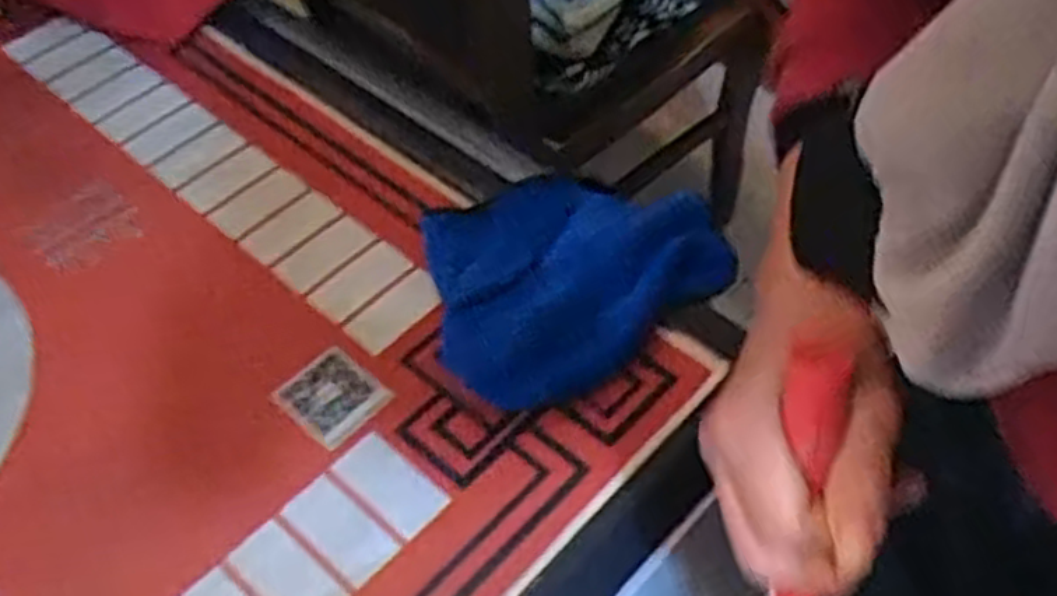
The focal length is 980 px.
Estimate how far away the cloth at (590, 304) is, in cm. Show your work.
Edge pixels: (427, 267), (738, 267)
Actual size ≈ 19.3 cm
Apparent size = 738 − 427 = 311 px
Distance from the camera = focal length × actual size ÷ apparent size = 980 × 19.3 ÷ 311 = 60.8 cm
